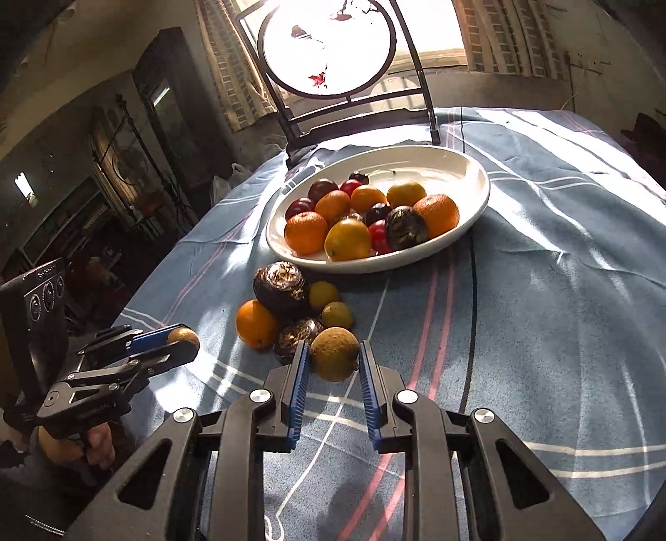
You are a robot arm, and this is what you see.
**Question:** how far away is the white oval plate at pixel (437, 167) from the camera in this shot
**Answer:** 29.2 cm

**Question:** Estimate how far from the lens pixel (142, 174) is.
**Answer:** 172.6 cm

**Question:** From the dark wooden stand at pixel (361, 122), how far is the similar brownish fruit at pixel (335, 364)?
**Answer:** 55.6 cm

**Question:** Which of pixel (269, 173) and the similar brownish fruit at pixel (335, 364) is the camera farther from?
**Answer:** Pixel (269, 173)

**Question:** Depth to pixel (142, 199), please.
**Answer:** 212.5 cm

